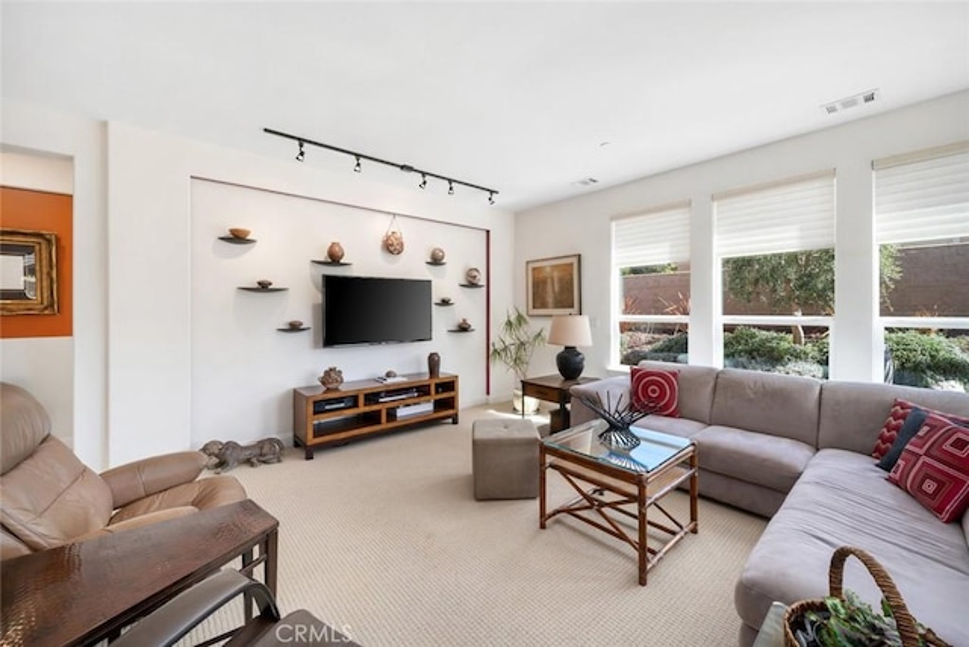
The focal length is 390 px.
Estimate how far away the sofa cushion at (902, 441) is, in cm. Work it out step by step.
Edge pixels: (921, 408), (884, 470)
Actual size ≈ 37.8 cm
Size in the image = sqrt((921 - 884)^2 + (470 - 408)^2) = 72 px
Distance from the camera = focal length * actual size / size in the image = 390 * 37.8 / 72 = 204.7 cm
